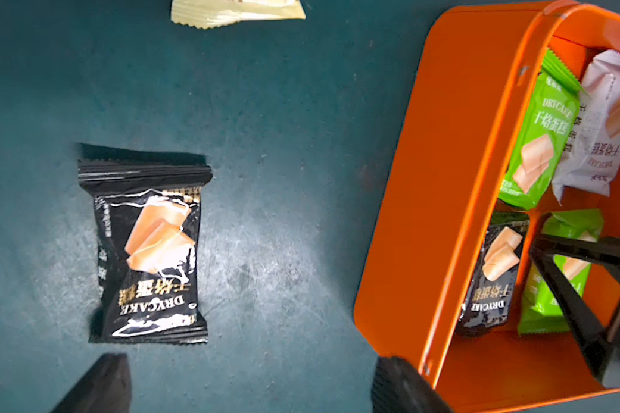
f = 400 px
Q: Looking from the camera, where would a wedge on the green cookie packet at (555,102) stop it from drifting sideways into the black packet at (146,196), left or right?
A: left
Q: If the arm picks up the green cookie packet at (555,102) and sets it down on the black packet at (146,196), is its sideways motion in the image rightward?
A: no
